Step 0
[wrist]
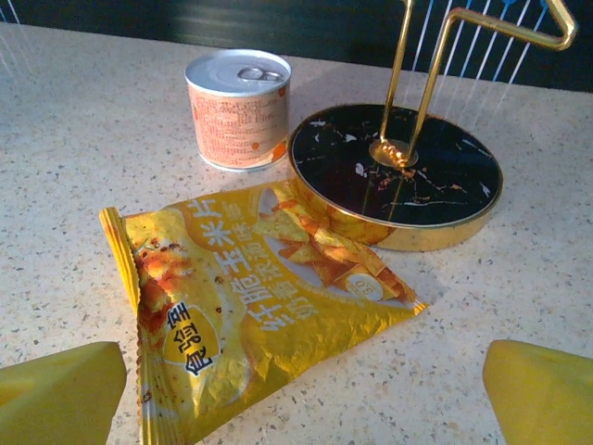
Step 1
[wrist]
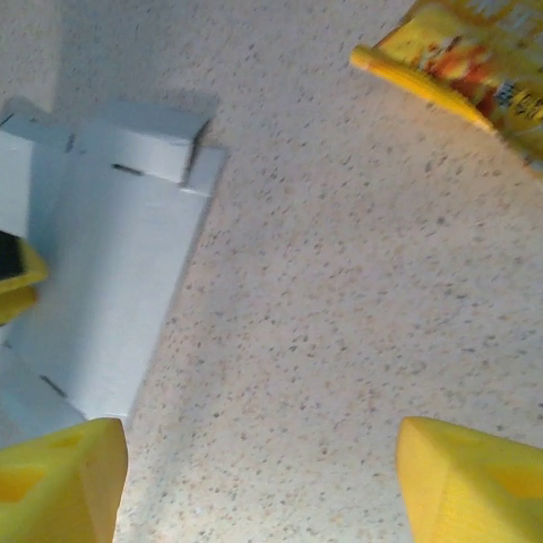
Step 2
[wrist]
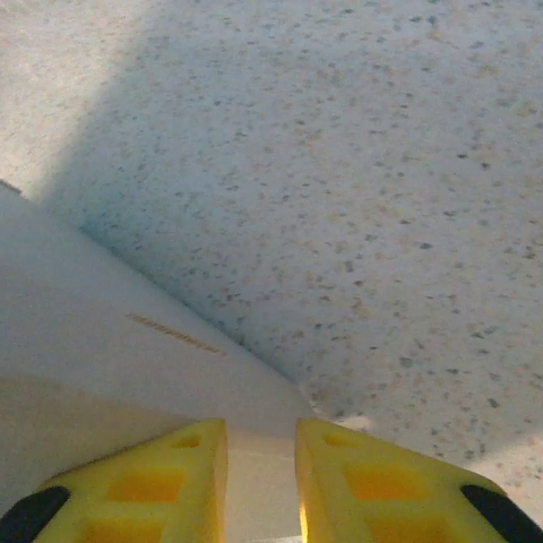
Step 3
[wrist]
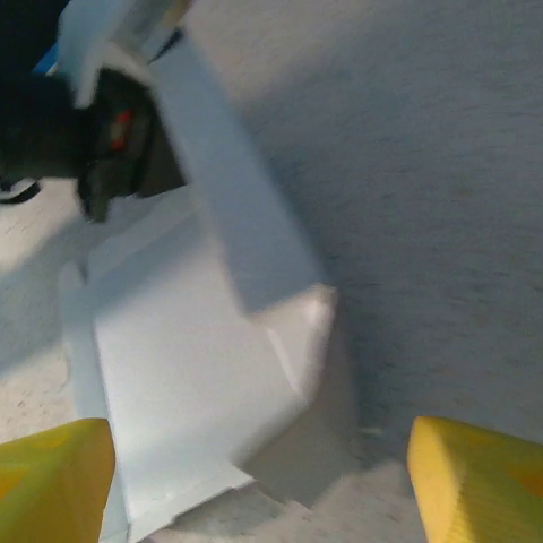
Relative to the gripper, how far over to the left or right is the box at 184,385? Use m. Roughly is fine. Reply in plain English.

Measured sideways from the fingers, the position of the box at 184,385 is 0.05 m to the left.

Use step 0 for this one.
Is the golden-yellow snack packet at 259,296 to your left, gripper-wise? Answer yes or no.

yes

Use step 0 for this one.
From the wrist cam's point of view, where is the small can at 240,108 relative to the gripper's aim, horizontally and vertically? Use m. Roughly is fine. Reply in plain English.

Lining the jaws up with the small can at 240,108 requires a translation of 0.04 m to the left and 0.04 m up.

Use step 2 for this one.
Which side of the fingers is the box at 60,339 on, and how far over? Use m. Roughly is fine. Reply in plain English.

Seen from the wrist camera, the box at 60,339 is offset from the fingertips by 0.03 m to the left.

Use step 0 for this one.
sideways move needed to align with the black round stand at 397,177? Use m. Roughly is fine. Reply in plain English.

Measured sideways from the fingers, the position of the black round stand at 397,177 is 0.07 m to the right.

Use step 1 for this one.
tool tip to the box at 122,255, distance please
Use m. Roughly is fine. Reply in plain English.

Straight-line range from the fingertips to the box at 122,255: 0.29 m.

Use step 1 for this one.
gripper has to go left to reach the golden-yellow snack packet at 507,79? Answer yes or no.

no

